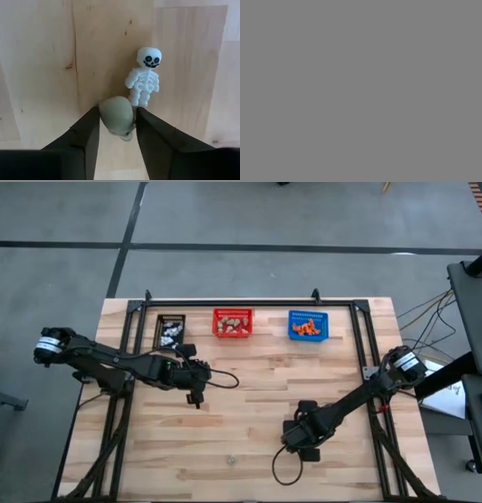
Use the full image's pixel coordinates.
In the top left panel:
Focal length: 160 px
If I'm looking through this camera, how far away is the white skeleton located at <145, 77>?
9.1 cm
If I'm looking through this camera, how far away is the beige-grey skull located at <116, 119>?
9.3 cm
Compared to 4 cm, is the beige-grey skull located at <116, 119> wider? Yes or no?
No
